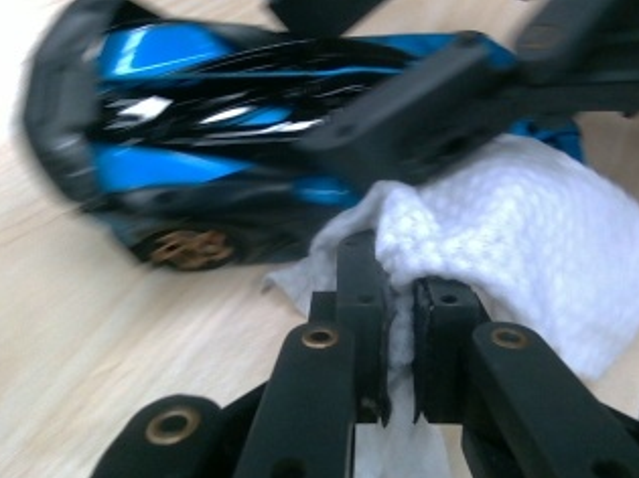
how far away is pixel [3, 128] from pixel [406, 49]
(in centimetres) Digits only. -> 12.0
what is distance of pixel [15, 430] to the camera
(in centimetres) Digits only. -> 9.2
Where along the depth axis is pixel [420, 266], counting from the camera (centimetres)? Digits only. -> 7.3
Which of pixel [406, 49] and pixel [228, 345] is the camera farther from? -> pixel [406, 49]
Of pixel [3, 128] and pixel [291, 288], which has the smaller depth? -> pixel [291, 288]
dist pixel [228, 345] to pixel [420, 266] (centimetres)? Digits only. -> 5.5
